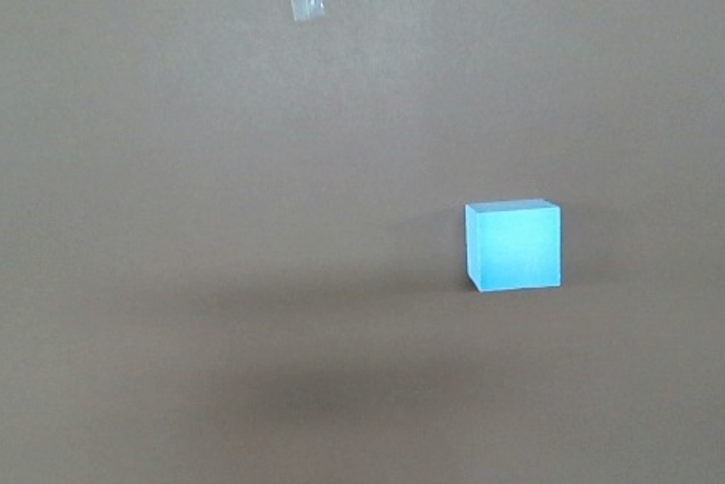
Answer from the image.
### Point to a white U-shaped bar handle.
I'd need a view that shows the white U-shaped bar handle, and this one doesn't.

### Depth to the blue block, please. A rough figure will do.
I'd estimate 484 millimeters.

